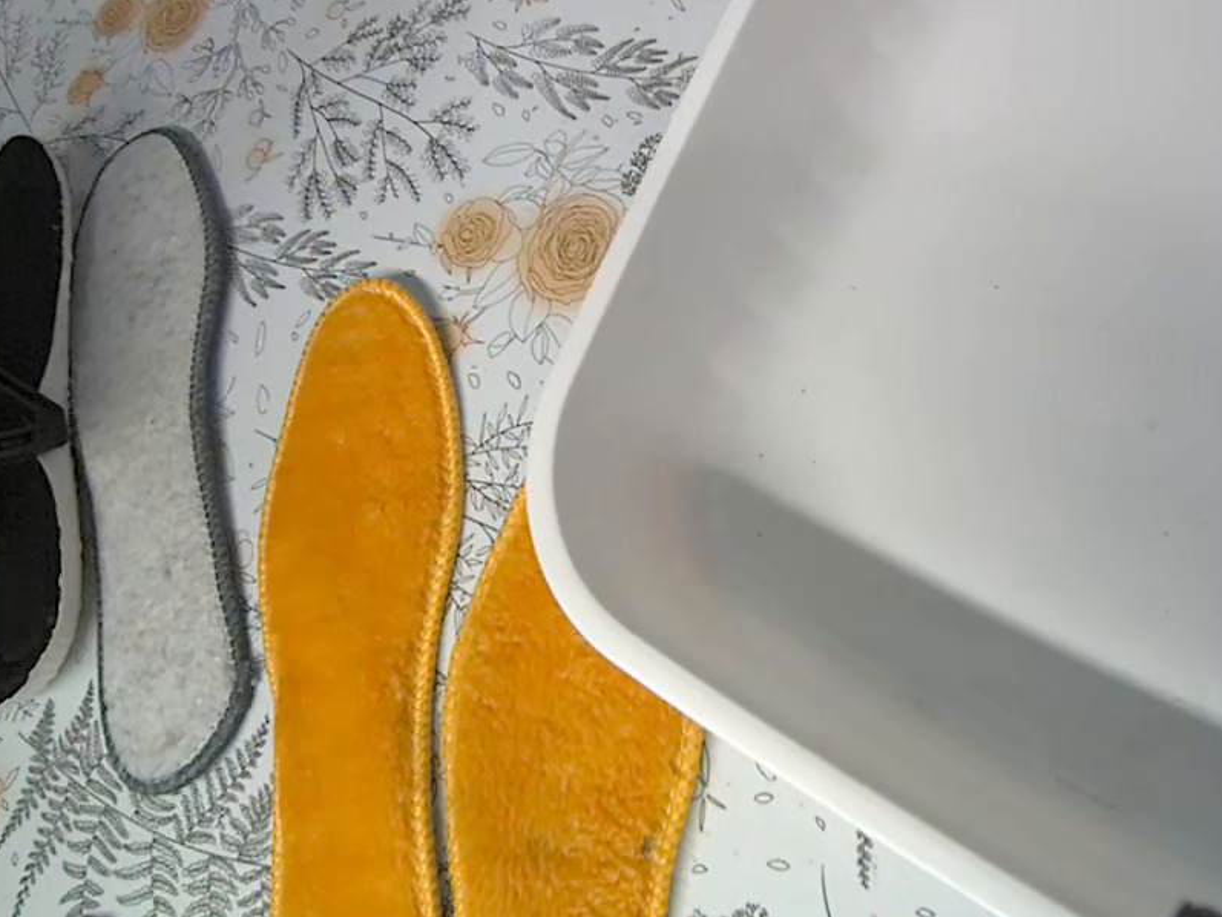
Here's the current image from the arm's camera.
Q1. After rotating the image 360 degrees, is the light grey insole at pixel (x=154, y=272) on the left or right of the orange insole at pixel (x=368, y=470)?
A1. left

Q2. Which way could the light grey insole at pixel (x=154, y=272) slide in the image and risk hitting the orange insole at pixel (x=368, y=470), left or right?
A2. right

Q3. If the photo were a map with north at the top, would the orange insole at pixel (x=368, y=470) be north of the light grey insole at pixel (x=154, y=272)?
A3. no

